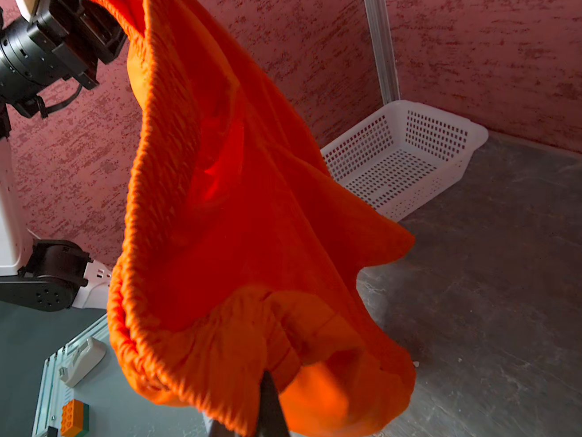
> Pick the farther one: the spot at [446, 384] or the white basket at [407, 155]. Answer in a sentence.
Of the pair the spot at [446, 384] and the white basket at [407, 155], the one farther out is the white basket at [407, 155].
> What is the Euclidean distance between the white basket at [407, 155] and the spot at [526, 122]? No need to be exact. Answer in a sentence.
Measured in 3D, the distance from the white basket at [407, 155] to the spot at [526, 122] is 23 centimetres.
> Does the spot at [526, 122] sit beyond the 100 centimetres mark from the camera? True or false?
False
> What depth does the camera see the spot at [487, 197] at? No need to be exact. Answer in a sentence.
Looking through the camera, the spot at [487, 197] is about 66 centimetres away.
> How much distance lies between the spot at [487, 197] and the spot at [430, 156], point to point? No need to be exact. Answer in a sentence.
The actual distance between the spot at [487, 197] and the spot at [430, 156] is close to 16 centimetres.
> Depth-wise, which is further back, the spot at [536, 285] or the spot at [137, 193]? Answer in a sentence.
Measured from the camera, the farther of the spot at [536, 285] and the spot at [137, 193] is the spot at [536, 285].
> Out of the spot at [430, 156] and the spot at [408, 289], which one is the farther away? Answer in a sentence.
Comparing the spot at [430, 156] with the spot at [408, 289], the object at greater depth is the spot at [430, 156].
